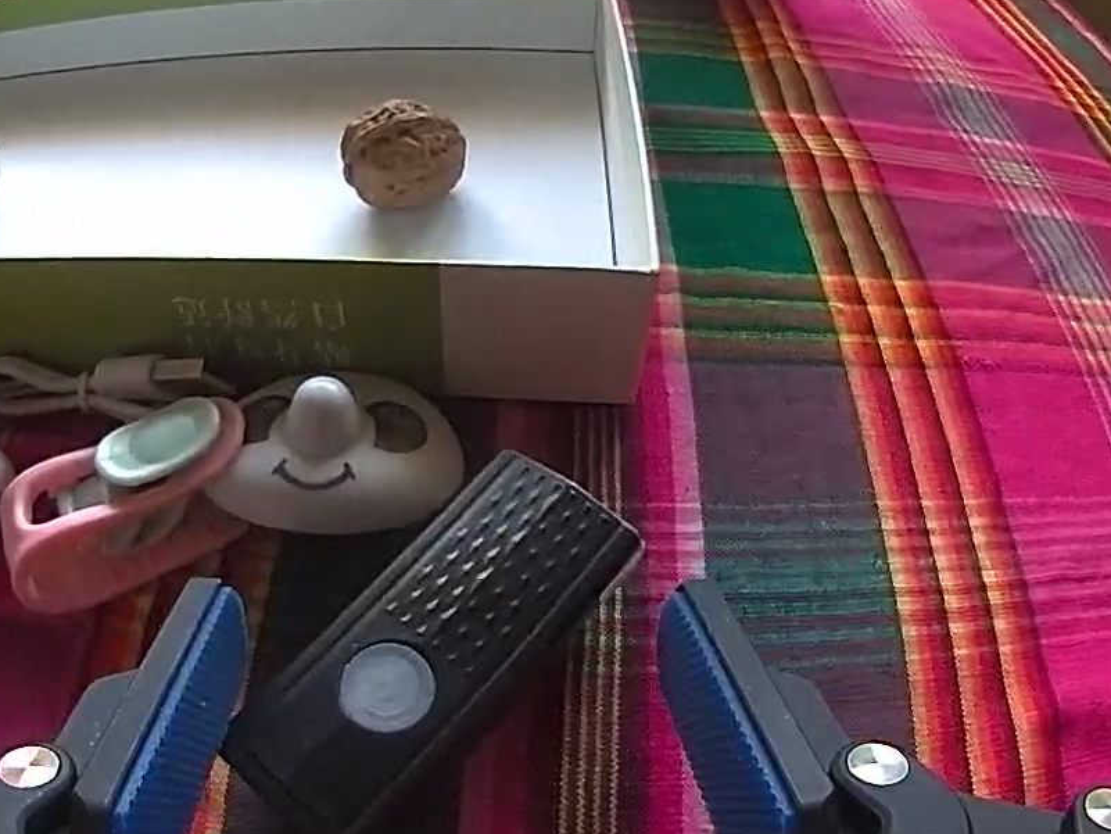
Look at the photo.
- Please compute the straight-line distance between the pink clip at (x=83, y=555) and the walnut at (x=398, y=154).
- about 4.4 inches
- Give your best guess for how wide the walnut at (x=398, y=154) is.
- about 1.2 inches
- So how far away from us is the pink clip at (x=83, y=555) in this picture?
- about 5.2 inches
